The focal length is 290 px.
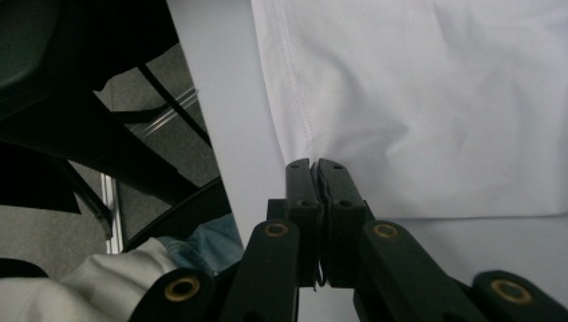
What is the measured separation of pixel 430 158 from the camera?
0.097 m

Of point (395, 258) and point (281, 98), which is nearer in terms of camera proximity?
point (395, 258)

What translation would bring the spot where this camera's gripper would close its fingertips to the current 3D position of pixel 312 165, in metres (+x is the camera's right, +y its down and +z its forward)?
(0.003, -0.005, 0.005)

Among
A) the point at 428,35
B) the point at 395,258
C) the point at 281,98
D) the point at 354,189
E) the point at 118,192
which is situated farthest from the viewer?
the point at 118,192

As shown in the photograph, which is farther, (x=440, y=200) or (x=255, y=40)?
(x=255, y=40)

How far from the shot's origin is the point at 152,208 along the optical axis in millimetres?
1100

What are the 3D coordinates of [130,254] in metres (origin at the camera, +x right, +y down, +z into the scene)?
(-0.150, 0.091, 0.283)

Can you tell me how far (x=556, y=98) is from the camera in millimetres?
87

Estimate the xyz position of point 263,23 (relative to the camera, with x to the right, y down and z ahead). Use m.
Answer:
(-0.012, -0.080, 0.168)

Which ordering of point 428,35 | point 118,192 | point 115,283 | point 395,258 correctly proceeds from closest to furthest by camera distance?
point 395,258
point 428,35
point 115,283
point 118,192

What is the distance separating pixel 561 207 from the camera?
98mm

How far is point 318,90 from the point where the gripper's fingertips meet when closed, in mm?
45

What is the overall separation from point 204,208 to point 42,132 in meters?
0.182

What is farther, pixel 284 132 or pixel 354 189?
pixel 284 132

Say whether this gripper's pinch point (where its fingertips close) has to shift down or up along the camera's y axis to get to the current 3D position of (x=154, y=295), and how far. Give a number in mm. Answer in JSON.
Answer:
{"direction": "down", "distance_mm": 18}

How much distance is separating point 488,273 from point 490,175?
44 mm

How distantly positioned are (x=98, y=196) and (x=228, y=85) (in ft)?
4.025

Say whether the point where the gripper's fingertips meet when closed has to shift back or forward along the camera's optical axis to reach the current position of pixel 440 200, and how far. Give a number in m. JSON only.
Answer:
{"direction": "back", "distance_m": 0.020}

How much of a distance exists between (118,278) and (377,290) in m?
0.268

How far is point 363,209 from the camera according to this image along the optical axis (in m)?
0.073

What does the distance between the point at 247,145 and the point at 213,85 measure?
5.4cm

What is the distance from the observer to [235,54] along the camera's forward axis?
185 millimetres

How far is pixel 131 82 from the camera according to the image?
1391 mm

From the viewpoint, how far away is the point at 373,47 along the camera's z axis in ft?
0.431

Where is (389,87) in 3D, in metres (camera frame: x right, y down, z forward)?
(0.042, -0.029, 0.117)

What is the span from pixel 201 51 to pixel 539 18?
0.178 meters

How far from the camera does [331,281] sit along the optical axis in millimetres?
77
